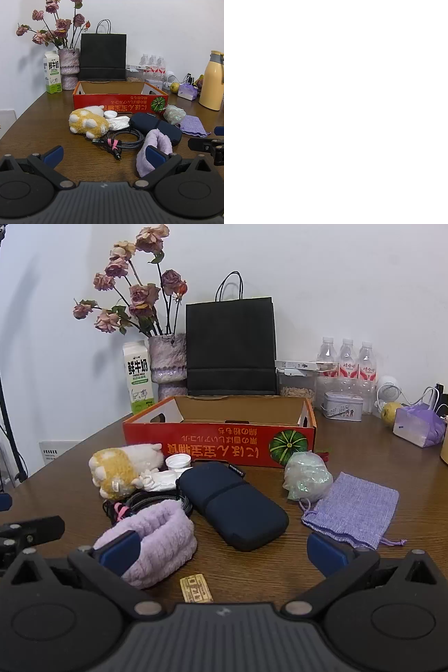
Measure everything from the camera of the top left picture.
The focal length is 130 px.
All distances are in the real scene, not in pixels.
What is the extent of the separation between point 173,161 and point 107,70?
664 mm

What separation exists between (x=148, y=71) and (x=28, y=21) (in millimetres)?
875

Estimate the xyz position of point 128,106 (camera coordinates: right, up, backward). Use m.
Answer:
(0.055, 0.019, -0.418)

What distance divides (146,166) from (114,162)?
73mm

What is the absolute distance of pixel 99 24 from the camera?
0.649 metres

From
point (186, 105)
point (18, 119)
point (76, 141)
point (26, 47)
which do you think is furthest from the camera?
point (26, 47)

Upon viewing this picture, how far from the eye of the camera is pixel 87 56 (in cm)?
64.2

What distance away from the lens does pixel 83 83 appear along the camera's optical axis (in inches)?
22.92

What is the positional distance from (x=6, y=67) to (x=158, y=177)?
1.037 meters

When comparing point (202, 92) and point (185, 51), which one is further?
point (185, 51)

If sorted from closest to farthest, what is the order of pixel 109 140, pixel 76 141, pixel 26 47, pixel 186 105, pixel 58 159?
pixel 58 159
pixel 109 140
pixel 76 141
pixel 186 105
pixel 26 47

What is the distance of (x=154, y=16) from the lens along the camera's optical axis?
669 mm

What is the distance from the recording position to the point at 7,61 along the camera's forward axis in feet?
2.077

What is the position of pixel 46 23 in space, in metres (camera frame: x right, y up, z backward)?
(-0.398, 0.551, -0.581)

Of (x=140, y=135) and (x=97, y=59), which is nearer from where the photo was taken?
(x=140, y=135)

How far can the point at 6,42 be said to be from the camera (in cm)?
57.4

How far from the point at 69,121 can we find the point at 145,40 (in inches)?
29.23

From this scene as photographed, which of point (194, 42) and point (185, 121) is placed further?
point (194, 42)

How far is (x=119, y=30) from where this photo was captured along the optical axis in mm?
695

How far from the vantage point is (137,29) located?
70.3 centimetres

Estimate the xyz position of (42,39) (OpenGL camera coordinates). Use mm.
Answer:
(-319, 346, -467)

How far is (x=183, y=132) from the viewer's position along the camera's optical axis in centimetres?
32.9

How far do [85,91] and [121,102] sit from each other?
259 mm
